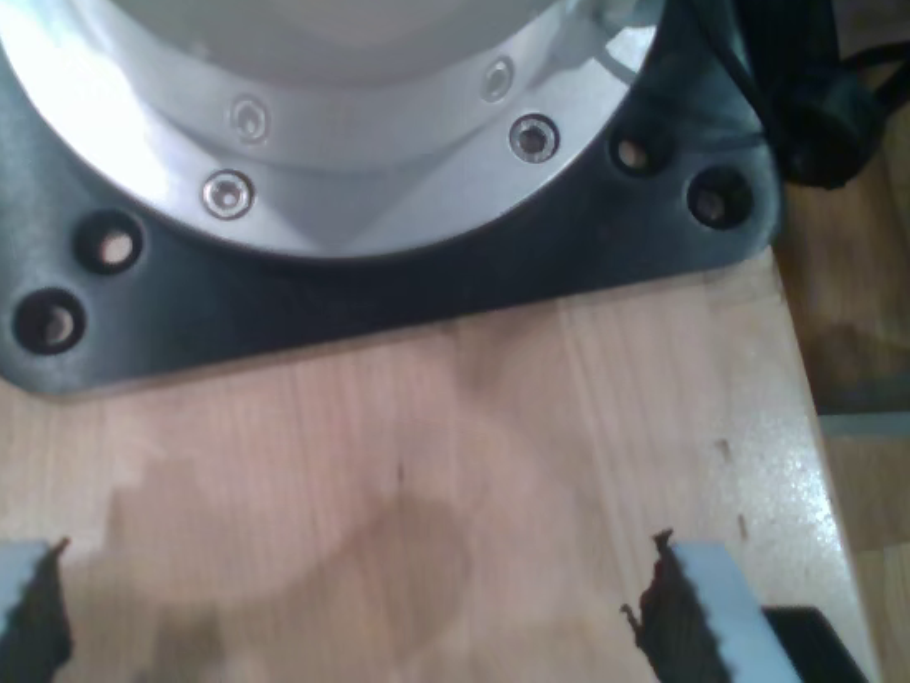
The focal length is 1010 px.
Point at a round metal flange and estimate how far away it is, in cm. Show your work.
Position in the image: (386, 169)
Edge pixels: (6, 51), (595, 138)
Size in the image = √((595 − 6)² + (138 − 51)²) = 595 px
True size ≈ 10.2 cm
Depth = focal length × true size / size in the image = 1010 × 10.2 / 595 = 17.3 cm
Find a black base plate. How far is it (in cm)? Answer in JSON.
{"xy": [199, 301], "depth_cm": 17.9}
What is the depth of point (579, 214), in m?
0.184
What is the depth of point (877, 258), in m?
0.952
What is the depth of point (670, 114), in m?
0.189
